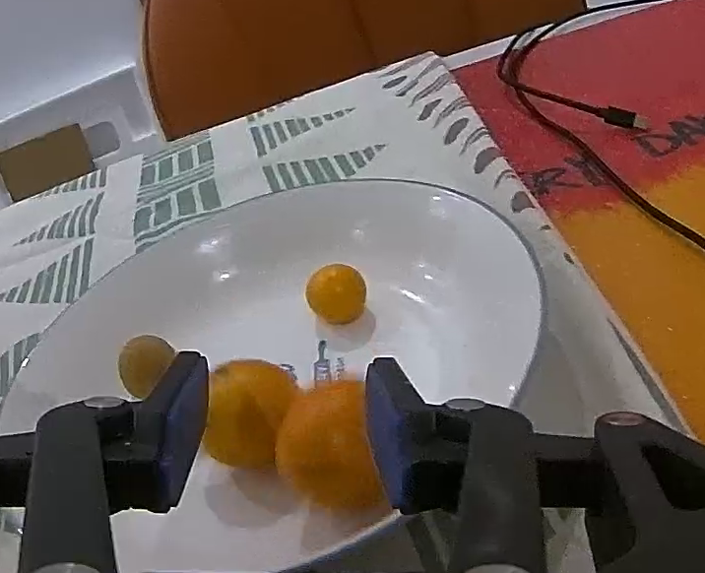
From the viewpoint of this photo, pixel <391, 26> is 0.777 m away.
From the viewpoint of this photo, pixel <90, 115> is 1.675 m away.
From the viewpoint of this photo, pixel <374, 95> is 0.499 m away.
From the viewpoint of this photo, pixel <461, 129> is 0.379 m away.
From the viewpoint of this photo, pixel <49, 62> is 1.611 m away.
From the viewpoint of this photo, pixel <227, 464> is 0.245 m away.
